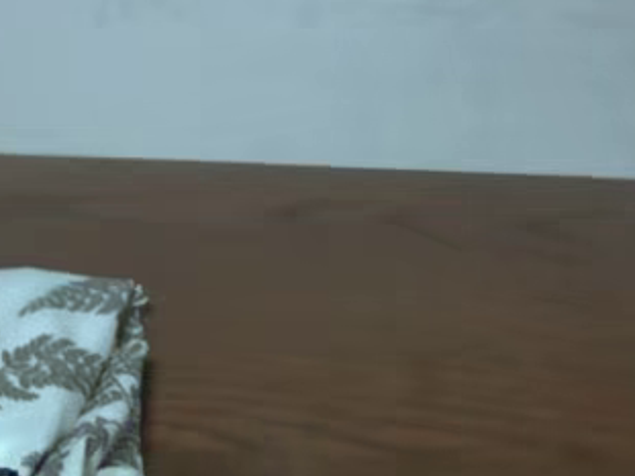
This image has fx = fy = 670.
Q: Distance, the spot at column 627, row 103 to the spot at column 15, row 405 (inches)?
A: Best guess: 20.9 inches.
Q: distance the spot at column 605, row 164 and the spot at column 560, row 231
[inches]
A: Estimated: 5.1 inches.
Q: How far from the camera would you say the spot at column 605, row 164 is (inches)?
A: 23.7 inches, roughly.
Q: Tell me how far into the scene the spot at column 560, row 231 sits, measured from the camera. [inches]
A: The depth is 20.2 inches.
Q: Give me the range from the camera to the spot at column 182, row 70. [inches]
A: Around 22.7 inches.
